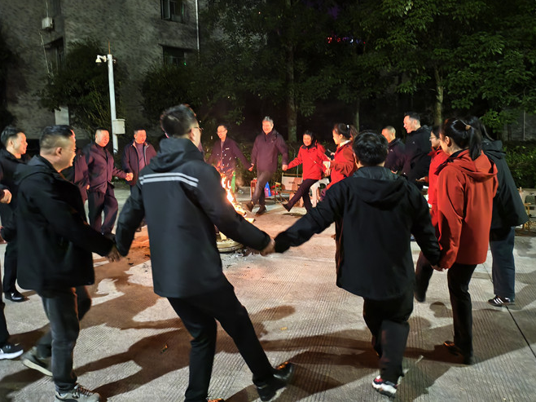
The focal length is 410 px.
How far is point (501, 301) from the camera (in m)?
3.571
